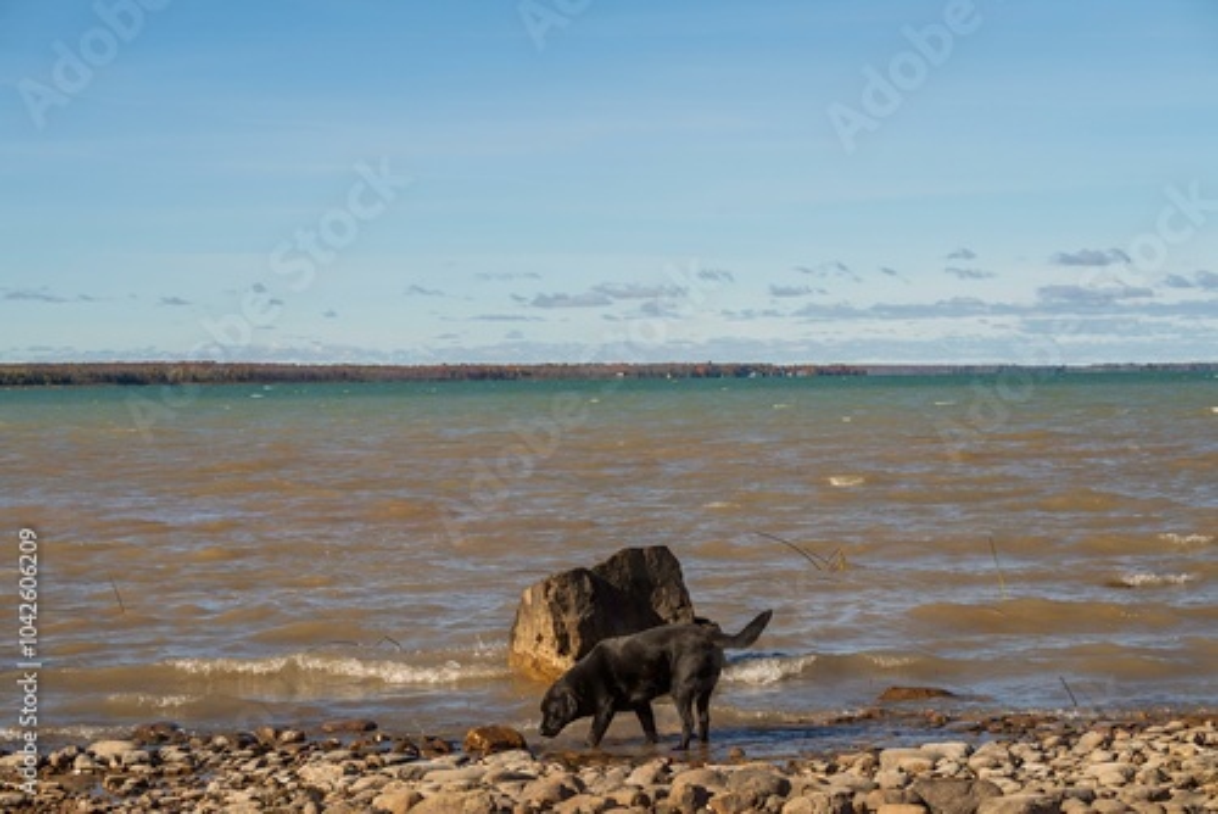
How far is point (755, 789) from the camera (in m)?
8.273
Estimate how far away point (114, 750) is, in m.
9.891
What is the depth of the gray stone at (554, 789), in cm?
841.4
